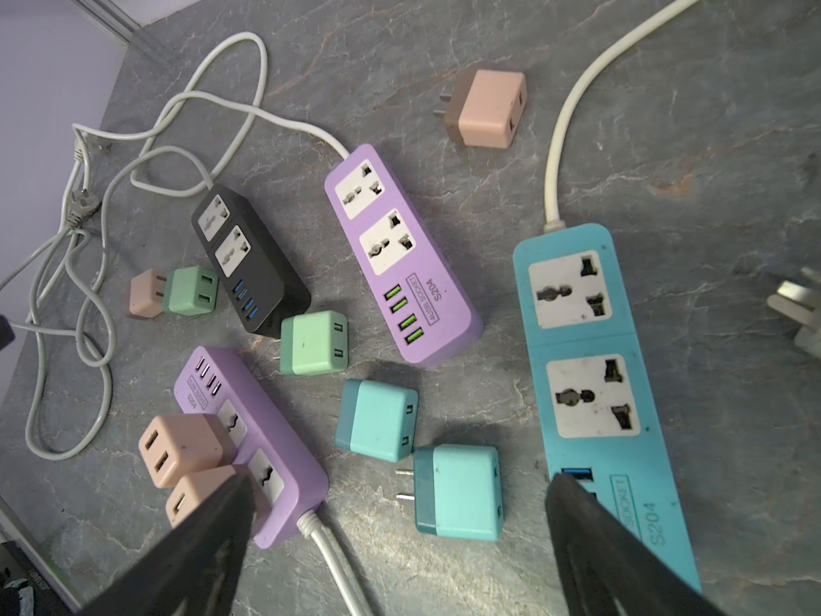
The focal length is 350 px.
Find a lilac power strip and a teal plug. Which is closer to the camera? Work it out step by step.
Lilac power strip: at (425, 304), depth ≈ 21.1 cm
Teal plug: at (456, 497), depth ≈ 18.3 cm
Depths: 18.3 < 21.1
Closer: teal plug
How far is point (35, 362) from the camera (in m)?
0.51
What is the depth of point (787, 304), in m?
0.15
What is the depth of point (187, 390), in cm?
29.2
